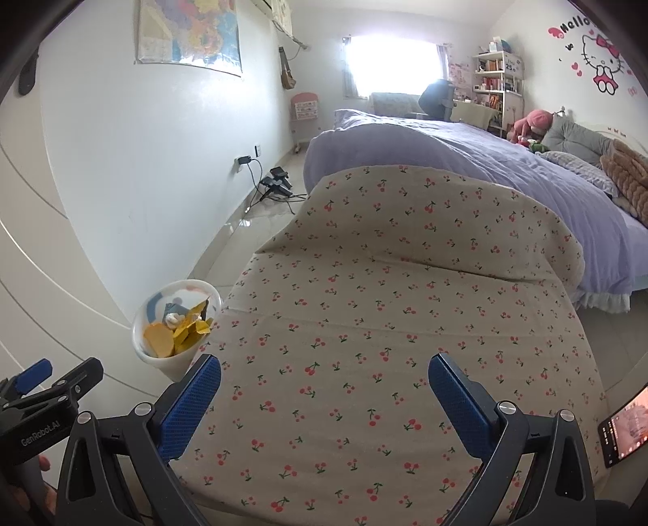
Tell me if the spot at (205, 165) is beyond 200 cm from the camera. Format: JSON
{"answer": false}
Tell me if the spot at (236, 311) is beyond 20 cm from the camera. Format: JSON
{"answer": true}
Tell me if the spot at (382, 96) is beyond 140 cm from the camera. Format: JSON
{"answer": true}
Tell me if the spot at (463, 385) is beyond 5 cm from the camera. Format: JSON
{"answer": true}
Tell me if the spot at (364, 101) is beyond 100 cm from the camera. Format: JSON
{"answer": true}
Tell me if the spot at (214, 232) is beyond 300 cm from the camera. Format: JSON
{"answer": false}
